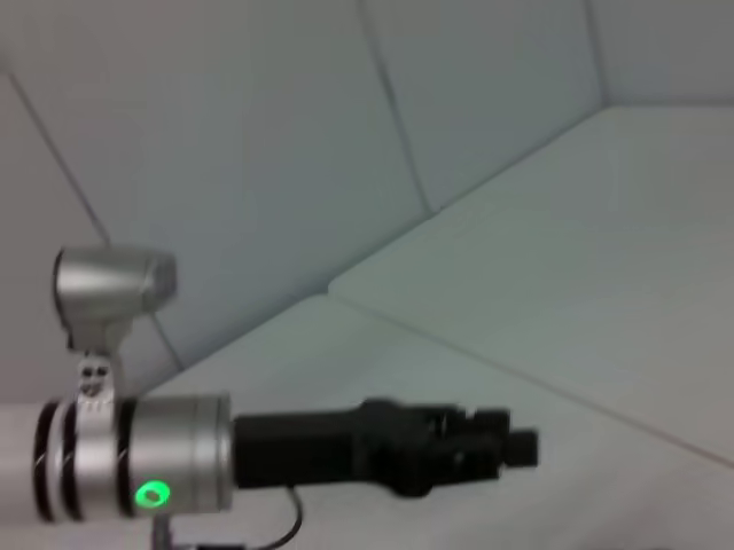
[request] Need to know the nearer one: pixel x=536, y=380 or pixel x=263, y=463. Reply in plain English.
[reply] Pixel x=263, y=463 is closer.
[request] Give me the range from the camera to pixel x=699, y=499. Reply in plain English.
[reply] Pixel x=699, y=499 sits about 17.3 inches away.
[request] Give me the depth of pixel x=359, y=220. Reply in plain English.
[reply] I'd say 35.2 inches.
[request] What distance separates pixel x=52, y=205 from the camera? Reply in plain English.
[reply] 27.6 inches, roughly.
